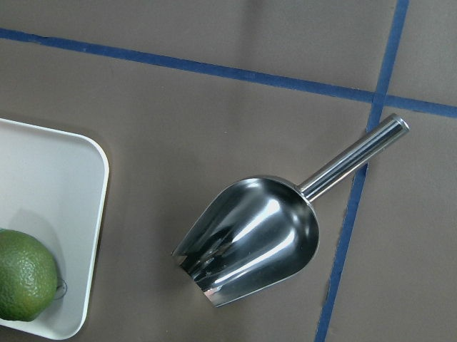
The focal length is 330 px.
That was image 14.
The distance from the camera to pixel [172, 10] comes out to 31.7 cm.
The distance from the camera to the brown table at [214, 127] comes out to 32.5 cm.
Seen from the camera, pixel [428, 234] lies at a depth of 31.2 cm.
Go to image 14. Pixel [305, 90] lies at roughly 31.0 cm from the camera.
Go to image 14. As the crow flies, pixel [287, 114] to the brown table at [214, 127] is 7.2 cm.
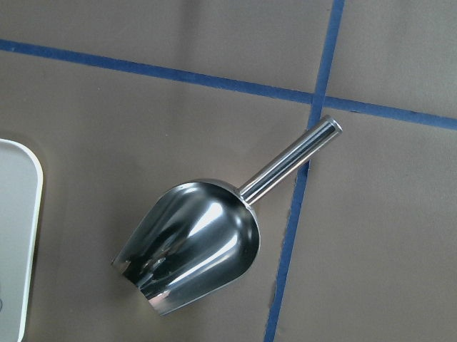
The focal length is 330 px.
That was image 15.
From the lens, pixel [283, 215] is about 32.0 cm away.
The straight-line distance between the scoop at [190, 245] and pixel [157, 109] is 13.0 cm.
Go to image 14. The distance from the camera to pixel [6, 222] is 35.8 cm.
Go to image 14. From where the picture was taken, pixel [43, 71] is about 33.9 cm away.
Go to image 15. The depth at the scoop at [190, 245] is 29.5 cm.
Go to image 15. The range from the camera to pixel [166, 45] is 30.5 cm.
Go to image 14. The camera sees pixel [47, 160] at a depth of 34.4 cm.
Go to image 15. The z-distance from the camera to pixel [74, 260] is 33.0 cm.
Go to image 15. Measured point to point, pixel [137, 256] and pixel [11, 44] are 23.2 cm apart.
